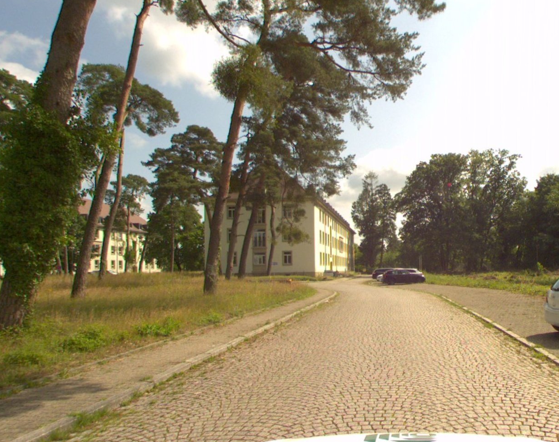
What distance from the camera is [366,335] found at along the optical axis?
32.4 ft

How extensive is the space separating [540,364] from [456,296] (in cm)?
1719

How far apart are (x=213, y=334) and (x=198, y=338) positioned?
0.59 m

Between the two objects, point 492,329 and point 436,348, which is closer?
point 436,348

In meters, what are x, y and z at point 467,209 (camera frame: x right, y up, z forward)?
(32.99, 2.38, 73.06)

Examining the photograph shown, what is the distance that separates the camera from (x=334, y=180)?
38101 mm

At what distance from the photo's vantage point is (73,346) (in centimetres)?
853

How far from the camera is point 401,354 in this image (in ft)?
24.6

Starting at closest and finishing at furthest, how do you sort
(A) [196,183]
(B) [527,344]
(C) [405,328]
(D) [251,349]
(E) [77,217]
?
(B) [527,344] < (D) [251,349] < (E) [77,217] < (C) [405,328] < (A) [196,183]

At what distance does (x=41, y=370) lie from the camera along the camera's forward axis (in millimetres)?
7351

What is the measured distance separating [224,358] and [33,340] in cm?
331

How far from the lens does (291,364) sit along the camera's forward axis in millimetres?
7378

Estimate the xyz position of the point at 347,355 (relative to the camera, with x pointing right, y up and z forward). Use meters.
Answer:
(1.24, -2.36, 7.70)

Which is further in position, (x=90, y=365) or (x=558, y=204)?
(x=558, y=204)

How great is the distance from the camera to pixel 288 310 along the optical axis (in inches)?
677

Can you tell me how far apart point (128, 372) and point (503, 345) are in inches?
269

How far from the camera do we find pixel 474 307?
1578 centimetres

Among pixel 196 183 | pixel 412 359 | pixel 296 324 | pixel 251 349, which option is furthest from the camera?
pixel 196 183

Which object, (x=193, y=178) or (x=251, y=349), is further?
(x=193, y=178)

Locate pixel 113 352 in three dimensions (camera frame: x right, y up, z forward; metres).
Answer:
(-2.78, -2.32, 8.62)

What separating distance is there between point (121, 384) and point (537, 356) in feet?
21.7

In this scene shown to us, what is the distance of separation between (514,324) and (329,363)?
6.54 meters

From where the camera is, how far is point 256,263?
229ft
